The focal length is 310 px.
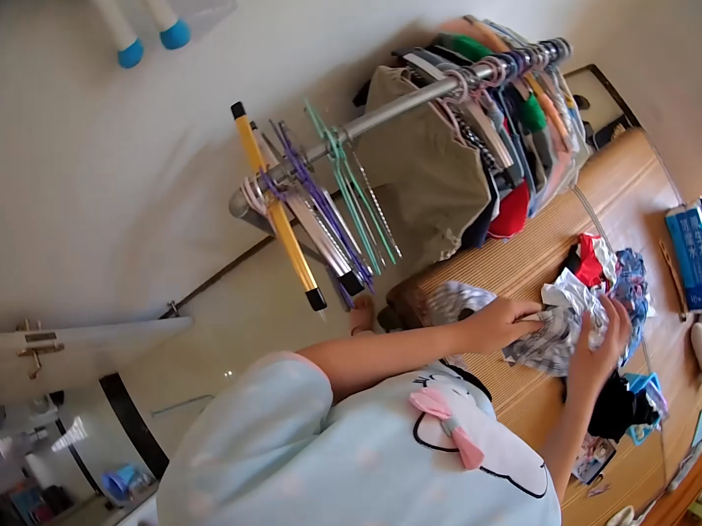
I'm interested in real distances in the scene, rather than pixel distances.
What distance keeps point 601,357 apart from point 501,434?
6.88 inches

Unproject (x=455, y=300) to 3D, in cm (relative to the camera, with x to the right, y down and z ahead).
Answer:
(23.0, 8.3, 64.2)

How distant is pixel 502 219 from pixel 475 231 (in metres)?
0.072

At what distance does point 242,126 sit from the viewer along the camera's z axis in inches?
18.10

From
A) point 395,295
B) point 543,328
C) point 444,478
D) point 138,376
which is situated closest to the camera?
point 444,478

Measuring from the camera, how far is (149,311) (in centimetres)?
116.9

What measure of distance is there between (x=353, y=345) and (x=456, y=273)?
59.0 cm

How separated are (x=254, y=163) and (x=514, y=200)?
53.0 cm

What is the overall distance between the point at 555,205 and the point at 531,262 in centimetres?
24.3

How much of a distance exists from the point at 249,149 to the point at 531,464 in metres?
0.585

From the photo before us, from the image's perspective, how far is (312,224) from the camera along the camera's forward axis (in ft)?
1.561

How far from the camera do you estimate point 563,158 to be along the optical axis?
19.65 inches

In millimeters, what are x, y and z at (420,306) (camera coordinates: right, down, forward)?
(197, 123, 850)

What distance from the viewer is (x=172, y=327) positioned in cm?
120.0

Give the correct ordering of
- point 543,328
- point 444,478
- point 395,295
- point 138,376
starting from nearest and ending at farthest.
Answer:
point 444,478, point 543,328, point 395,295, point 138,376

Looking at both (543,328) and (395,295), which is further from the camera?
(395,295)

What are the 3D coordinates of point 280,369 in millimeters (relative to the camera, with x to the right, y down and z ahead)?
(-67, 100, 271)

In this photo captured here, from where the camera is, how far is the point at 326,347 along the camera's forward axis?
36.7cm

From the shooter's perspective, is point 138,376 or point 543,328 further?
point 138,376

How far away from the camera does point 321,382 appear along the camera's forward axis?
0.278 m

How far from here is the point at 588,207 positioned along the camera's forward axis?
2.620ft

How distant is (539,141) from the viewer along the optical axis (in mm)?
503
